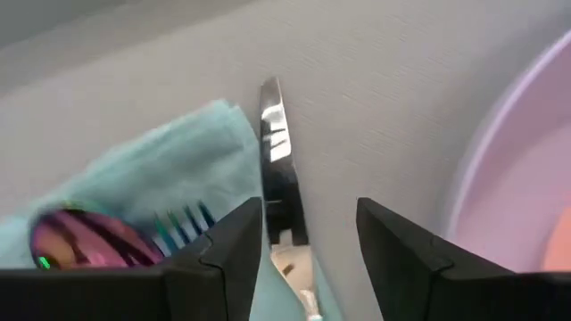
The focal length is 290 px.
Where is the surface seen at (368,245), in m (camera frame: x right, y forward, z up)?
(0.026, 0.093, -0.027)

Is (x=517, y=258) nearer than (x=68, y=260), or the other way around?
(x=68, y=260)

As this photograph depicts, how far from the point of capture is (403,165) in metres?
0.147

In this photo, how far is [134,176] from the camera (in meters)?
0.126

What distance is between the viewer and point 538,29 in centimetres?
14.4

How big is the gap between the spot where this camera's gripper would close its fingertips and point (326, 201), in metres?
0.037

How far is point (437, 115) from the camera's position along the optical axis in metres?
0.145

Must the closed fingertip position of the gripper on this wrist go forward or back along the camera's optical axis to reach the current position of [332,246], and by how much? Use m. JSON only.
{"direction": "forward", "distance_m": 0.038}

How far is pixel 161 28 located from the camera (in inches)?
5.02

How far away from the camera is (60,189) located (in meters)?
0.128

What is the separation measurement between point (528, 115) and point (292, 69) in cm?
11.4

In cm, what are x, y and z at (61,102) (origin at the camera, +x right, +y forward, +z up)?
(-10.0, 12.6, 2.6)

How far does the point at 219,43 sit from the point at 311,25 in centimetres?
4.4

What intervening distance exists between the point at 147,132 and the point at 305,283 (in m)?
0.106

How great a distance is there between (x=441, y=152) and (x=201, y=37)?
0.425ft

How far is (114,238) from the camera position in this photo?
0.126 meters

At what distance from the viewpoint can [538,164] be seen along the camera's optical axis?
0.139m

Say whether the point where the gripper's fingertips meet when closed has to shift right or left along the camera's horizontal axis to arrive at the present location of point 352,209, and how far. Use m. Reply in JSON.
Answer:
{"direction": "right", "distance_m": 0.023}

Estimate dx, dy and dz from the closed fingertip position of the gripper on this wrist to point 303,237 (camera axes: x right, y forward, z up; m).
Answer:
(-0.002, 0.033, -0.018)

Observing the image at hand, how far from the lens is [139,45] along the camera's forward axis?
12.7 cm

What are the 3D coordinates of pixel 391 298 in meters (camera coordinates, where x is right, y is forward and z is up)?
(0.029, 0.079, -0.037)

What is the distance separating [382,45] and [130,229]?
14.5 centimetres

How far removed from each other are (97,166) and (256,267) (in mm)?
91
